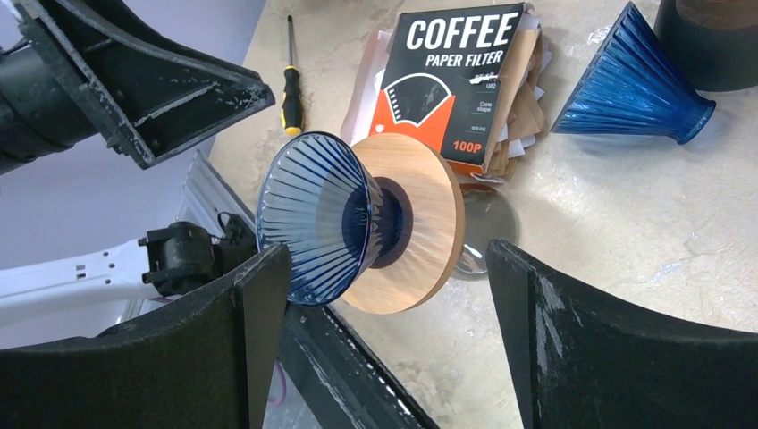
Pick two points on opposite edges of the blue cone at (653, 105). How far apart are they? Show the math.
Physical span ≈ 8.3 cm
Endpoints: (589, 65), (697, 132)
Span in the image = √((697 - 589)² + (132 - 65)²) = 127 px
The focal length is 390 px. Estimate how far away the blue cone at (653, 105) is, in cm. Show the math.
Depth = focal length × physical span / span in the image = 390 × 8.3 / 127 = 25.5 cm
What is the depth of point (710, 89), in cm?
26.5
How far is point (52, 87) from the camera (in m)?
0.215
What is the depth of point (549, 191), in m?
0.335
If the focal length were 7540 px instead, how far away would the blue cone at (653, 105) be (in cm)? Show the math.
Depth = focal length × physical span / span in the image = 7540 × 8.3 / 127 = 492.8 cm
